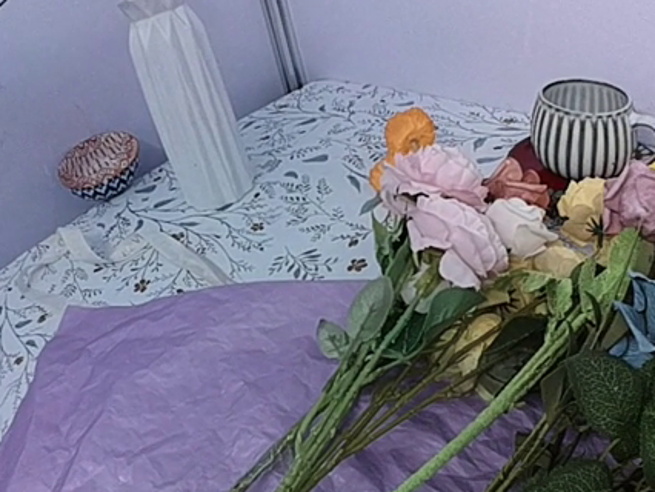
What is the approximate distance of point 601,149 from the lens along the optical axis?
1.309ft

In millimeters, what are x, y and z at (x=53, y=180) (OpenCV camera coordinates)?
(-381, -95, 659)

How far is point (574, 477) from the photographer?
180 mm

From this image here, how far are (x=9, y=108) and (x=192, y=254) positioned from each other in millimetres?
359

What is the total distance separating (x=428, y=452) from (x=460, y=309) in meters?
0.085

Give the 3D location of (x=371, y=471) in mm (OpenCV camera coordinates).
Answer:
(24, 126, 275)

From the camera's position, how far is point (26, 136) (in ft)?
2.015

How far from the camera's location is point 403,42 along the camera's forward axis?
26.45 inches

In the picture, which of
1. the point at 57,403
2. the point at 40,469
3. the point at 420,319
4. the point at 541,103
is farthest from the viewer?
the point at 541,103

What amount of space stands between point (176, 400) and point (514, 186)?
27.9 centimetres

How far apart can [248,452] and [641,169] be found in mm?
285

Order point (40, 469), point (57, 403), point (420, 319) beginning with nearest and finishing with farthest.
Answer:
point (420, 319) < point (40, 469) < point (57, 403)

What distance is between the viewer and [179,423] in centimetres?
33.2

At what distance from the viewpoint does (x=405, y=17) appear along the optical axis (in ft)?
2.118

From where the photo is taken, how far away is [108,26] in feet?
2.107

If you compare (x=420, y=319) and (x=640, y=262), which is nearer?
(x=640, y=262)

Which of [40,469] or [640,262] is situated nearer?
[640,262]

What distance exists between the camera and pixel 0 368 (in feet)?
1.391

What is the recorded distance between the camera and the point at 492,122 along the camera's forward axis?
59.4 centimetres

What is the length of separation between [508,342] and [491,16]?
43.2cm

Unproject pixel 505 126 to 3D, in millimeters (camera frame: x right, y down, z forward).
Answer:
(206, -141, 579)

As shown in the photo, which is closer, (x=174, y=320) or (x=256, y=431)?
(x=256, y=431)

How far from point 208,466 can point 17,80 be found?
1.832ft
